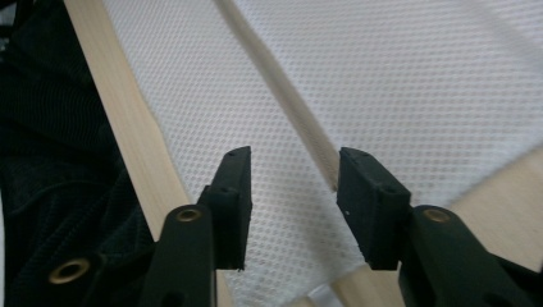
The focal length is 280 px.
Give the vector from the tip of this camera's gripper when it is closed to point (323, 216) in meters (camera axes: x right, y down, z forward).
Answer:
(0.018, 0.027, 0.033)

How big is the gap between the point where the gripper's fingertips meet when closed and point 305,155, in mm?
44

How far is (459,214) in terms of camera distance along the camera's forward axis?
0.132 meters

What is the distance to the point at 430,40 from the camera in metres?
0.154

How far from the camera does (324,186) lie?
149mm

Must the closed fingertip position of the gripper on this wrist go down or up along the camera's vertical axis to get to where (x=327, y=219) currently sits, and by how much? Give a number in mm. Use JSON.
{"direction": "down", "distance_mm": 28}

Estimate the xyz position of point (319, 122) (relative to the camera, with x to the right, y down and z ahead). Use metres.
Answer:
(0.027, -0.018, 0.158)

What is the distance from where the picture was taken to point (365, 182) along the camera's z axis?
8.0cm

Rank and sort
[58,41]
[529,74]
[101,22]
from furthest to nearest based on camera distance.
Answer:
[58,41] > [101,22] > [529,74]

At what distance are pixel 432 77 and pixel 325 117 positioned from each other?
0.060 m

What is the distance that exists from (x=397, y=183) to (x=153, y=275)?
0.210 feet

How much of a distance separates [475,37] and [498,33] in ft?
0.035

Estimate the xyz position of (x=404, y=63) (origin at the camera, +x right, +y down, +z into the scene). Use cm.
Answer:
(7.4, -5.0, 15.4)

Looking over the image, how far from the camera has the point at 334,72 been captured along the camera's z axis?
0.163 metres

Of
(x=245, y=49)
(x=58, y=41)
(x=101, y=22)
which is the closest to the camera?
(x=245, y=49)

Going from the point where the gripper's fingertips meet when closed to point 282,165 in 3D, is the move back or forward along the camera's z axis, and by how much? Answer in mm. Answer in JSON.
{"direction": "forward", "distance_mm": 45}

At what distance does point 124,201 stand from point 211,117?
96 millimetres

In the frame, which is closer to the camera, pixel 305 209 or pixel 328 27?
pixel 305 209

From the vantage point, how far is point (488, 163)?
134 mm

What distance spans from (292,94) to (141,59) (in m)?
0.118

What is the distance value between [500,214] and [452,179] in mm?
24

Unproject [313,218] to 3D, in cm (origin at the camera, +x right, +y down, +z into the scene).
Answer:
(2.2, 3.4, 14.7)

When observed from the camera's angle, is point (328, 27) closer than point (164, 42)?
Yes

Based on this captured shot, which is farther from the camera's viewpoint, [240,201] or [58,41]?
[58,41]

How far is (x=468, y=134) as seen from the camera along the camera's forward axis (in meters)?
0.139

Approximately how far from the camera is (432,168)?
0.457ft

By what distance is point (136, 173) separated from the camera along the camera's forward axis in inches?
7.09
